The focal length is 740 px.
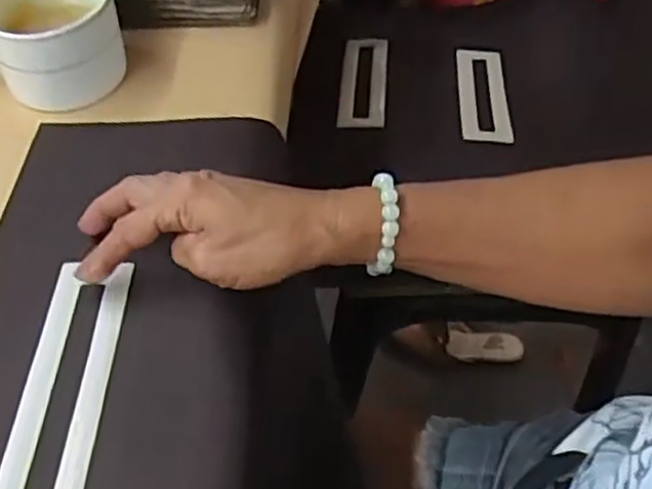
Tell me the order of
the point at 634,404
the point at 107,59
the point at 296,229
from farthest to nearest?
1. the point at 107,59
2. the point at 634,404
3. the point at 296,229

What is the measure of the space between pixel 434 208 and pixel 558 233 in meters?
0.056

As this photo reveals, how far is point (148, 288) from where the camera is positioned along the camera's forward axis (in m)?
0.393

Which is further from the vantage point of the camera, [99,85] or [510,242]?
[99,85]

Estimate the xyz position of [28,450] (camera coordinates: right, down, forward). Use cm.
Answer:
(-14.0, 9.7, 33.1)

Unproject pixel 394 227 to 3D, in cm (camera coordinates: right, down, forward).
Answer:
(3.0, -0.8, 34.4)

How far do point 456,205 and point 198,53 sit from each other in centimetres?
27.5

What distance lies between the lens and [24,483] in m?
0.319

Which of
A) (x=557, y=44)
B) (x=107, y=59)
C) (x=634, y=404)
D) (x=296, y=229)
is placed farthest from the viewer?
(x=557, y=44)

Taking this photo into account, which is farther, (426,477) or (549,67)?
(549,67)

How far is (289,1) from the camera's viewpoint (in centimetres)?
65.5

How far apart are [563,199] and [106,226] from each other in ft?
0.768

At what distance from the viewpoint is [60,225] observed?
559 millimetres

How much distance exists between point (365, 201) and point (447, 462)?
202mm

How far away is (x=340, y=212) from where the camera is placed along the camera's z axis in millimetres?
347

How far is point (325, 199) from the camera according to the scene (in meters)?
0.356

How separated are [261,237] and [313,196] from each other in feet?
0.118

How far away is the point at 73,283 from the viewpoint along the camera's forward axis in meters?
0.376

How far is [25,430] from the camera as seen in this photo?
0.337 meters

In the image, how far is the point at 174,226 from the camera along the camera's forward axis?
1.169 feet

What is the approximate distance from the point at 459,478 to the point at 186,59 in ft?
1.126

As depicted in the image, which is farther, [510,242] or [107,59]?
[107,59]

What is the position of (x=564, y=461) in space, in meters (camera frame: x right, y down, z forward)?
(0.120, 0.111, 0.389)
